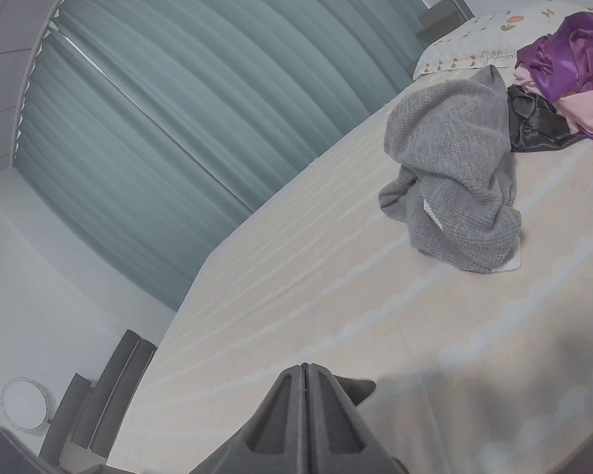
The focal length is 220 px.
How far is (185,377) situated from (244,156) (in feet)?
4.104

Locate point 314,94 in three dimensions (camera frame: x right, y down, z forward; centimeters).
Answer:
(10.1, -81.5, 114.1)

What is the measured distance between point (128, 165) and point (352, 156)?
5.375 feet

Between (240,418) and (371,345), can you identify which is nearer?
(371,345)

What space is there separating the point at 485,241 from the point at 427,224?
0.073 m

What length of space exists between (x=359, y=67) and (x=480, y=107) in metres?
1.200

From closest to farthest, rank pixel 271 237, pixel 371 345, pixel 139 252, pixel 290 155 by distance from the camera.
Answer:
pixel 371 345, pixel 271 237, pixel 290 155, pixel 139 252

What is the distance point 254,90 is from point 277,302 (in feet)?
4.123

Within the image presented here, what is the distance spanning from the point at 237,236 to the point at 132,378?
181.5 centimetres

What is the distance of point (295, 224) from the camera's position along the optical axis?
0.574 metres

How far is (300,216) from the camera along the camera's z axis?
1.917 ft

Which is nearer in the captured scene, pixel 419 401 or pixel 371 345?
pixel 419 401

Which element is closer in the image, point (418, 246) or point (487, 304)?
point (487, 304)

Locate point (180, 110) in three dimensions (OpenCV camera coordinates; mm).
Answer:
(-734, -811, 1207)

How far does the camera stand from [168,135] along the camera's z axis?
128.7 cm

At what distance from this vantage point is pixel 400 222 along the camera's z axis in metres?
0.278

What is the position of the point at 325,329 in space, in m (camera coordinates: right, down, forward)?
(0.034, 0.108, 0.243)

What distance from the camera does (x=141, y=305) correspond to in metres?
2.003

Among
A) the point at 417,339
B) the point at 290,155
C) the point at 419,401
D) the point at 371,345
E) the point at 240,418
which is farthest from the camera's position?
the point at 290,155

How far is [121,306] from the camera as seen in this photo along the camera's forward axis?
1.834 m

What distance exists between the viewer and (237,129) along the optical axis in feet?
4.152

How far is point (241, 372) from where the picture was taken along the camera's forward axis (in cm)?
29.1

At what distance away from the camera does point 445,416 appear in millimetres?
100
